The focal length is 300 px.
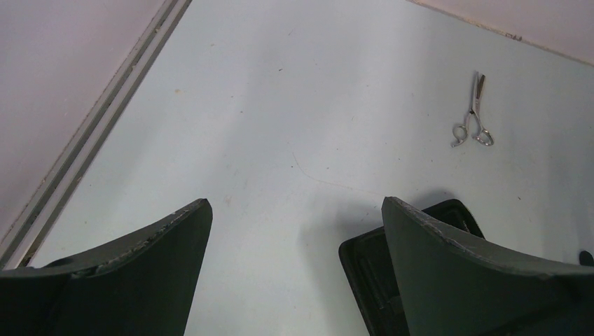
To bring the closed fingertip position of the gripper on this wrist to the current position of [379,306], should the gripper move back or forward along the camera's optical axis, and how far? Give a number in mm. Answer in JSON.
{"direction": "forward", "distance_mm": 166}

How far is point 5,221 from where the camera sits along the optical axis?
1.136ft

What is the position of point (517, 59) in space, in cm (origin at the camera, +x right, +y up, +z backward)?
(40.6, 20.2, -55.4)

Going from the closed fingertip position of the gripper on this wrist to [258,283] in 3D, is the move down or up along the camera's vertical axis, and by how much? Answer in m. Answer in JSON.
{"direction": "down", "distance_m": 0.112}

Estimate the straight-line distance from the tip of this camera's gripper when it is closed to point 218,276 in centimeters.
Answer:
23.4

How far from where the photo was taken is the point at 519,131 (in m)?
0.490

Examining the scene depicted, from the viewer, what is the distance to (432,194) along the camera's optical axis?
0.421m

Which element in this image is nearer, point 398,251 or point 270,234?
point 398,251

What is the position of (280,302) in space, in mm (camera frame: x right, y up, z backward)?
(-21, -152, -340)

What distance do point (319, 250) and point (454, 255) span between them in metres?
0.297

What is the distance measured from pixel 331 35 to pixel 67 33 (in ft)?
1.191

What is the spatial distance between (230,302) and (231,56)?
0.338 m

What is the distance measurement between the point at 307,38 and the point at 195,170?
28.0 cm

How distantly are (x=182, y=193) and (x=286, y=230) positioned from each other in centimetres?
13.4

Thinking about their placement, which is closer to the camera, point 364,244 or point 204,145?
point 364,244

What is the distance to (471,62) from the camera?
53.0cm

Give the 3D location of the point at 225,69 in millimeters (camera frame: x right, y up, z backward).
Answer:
(-108, 145, -440)

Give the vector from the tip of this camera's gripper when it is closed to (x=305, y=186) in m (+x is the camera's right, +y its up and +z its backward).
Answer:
(0.009, -0.004, -0.245)

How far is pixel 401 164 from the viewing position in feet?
1.412

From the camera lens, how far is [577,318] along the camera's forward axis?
0.050 metres

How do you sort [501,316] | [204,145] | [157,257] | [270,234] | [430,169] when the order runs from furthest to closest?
1. [430,169]
2. [204,145]
3. [270,234]
4. [157,257]
5. [501,316]

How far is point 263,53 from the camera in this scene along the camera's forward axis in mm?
462

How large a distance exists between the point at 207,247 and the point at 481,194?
38.4 cm

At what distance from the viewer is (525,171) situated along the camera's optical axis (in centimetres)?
46.2

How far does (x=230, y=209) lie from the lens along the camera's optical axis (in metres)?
0.368

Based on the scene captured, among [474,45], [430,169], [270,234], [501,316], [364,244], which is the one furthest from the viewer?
[474,45]

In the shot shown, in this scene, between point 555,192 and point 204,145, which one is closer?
point 204,145
